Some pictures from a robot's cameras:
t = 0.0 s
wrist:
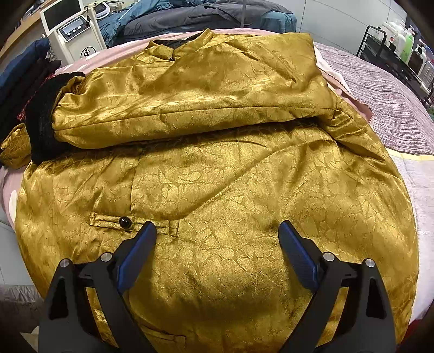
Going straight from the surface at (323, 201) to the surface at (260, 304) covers 83 mm.
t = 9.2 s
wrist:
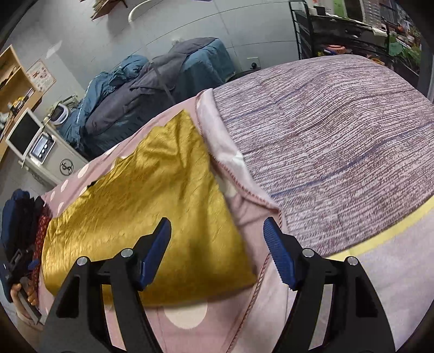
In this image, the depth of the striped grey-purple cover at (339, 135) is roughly 162 mm.
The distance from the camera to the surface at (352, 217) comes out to 123 mm.
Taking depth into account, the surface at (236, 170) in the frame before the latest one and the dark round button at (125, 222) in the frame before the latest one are 89 mm apart.
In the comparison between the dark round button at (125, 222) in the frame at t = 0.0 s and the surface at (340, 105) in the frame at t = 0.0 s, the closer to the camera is the dark round button at (125, 222) in the frame at t = 0.0 s.
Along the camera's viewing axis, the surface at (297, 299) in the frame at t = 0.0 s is 76 mm out.
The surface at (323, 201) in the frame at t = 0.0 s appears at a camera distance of 102 mm.
